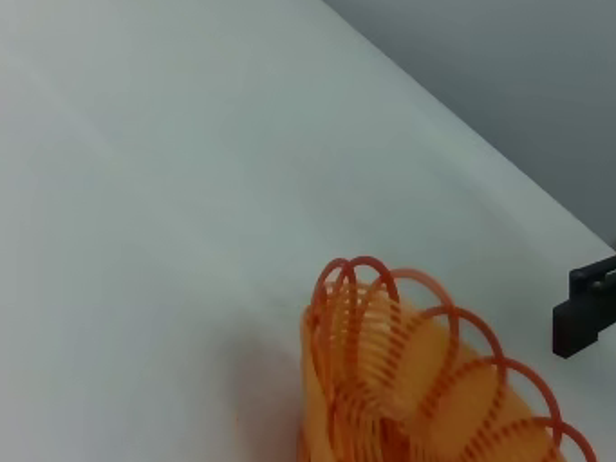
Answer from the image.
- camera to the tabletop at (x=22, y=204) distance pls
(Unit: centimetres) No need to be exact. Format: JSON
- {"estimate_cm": 42}
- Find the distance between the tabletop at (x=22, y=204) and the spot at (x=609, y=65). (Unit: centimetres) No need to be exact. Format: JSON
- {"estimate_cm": 53}
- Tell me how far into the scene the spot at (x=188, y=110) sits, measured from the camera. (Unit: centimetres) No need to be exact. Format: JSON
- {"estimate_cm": 57}
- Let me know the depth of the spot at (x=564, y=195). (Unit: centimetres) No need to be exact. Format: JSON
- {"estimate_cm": 86}
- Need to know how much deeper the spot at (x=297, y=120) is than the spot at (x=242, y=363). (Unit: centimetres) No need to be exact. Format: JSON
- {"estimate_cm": 22}
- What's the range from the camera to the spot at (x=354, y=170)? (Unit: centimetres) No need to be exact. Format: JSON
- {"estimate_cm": 64}
